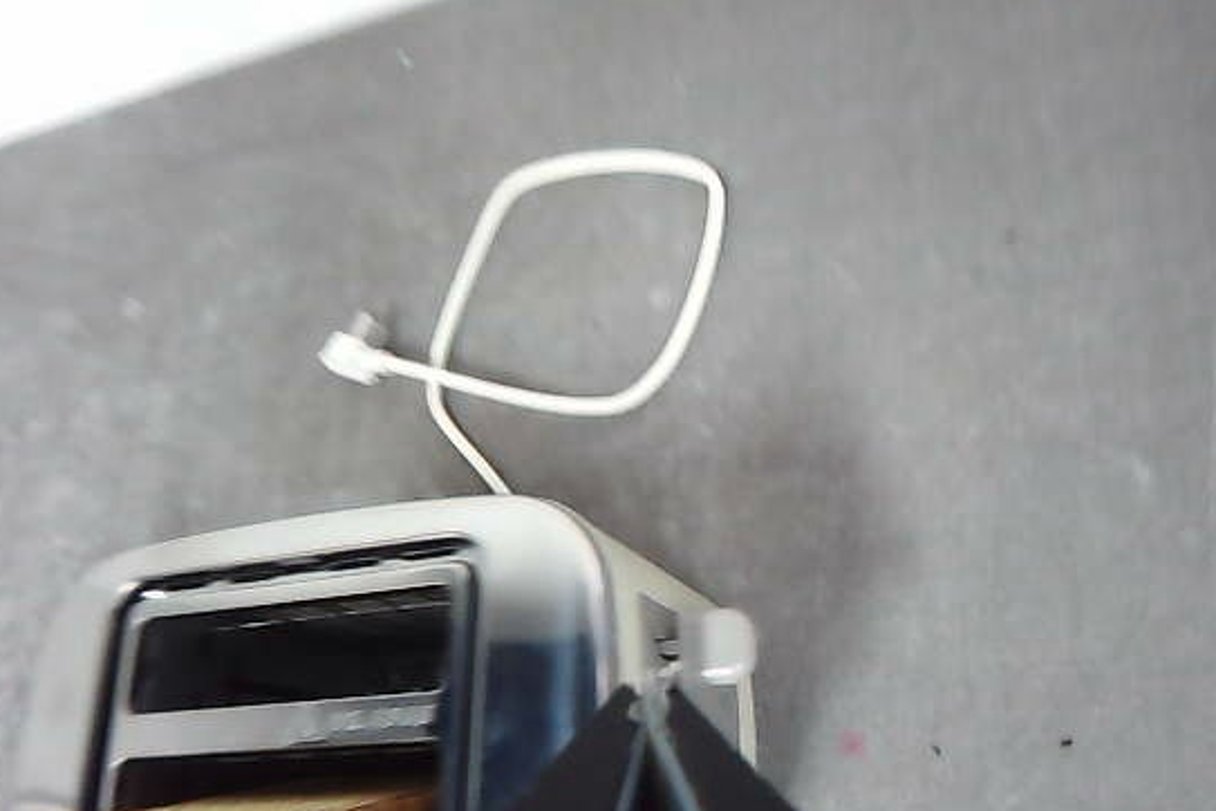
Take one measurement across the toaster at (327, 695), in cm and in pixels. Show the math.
Real size ≈ 28.8 cm
Edges: (23, 744), (751, 629)
Size in pixels = √((751 − 23)² + (744 − 629)²) = 737 px
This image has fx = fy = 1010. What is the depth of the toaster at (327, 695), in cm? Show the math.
Distance from the camera = focal length × real size / size in pixels = 1010 × 28.8 / 737 = 39.5 cm
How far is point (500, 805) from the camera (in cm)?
31.5
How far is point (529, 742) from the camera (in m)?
0.32
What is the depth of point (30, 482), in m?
0.72
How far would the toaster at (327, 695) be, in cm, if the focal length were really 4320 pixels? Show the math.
Distance from the camera = focal length × real size / size in pixels = 4320 × 28.8 / 737 = 168.8 cm
